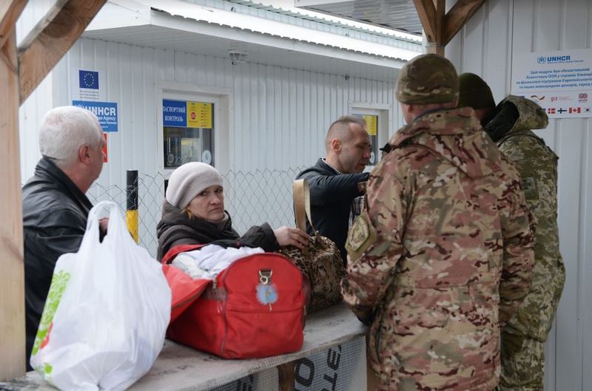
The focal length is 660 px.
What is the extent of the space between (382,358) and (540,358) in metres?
1.17

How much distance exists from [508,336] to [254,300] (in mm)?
1609

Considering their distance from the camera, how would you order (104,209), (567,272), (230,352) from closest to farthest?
(230,352), (567,272), (104,209)

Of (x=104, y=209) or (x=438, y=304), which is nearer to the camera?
(x=438, y=304)

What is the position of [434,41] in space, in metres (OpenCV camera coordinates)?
(0.91, -1.01, 4.36)

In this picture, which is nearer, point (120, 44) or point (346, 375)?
point (346, 375)

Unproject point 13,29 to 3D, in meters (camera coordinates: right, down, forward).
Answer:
(-0.92, -0.54, 2.16)

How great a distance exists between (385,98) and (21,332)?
930 cm

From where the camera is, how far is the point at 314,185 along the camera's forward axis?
3.60m

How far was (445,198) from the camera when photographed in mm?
2477

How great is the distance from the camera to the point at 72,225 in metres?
2.47

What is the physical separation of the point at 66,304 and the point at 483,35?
10.9 ft

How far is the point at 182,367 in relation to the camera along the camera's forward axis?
7.49 feet

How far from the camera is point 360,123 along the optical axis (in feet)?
12.9

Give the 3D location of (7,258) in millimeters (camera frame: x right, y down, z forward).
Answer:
(-951, 207, 2182)

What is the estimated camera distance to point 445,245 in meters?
2.47

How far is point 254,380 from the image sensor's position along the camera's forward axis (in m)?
3.11

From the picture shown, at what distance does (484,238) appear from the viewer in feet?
8.30

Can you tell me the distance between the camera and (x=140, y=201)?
6.96m

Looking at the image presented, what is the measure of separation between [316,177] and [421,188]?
1.22 meters

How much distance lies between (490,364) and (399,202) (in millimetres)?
741

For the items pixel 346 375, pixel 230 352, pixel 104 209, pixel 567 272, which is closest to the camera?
pixel 230 352

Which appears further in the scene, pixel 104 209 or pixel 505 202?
pixel 104 209
